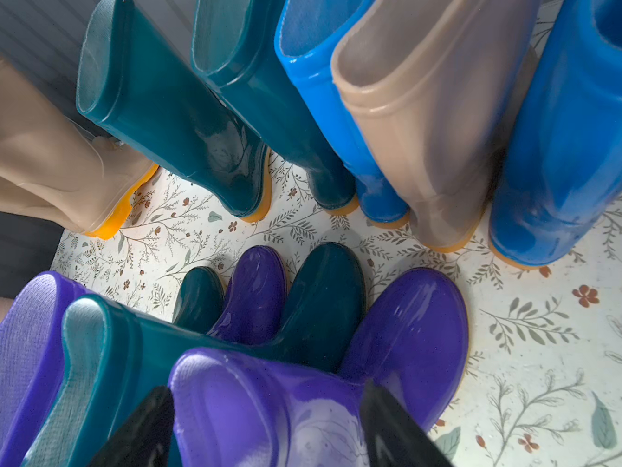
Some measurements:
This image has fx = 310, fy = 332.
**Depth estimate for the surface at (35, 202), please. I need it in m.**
Looks like 0.489 meters.

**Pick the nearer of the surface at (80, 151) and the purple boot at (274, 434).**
That would be the purple boot at (274, 434).

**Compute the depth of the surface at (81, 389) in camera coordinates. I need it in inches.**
Approximately 4.7 inches.

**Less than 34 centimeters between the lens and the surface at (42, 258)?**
nope

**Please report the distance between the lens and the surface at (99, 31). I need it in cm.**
Roughly 25.7 centimeters.

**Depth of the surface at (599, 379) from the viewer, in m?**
The surface at (599, 379) sits about 0.281 meters away.

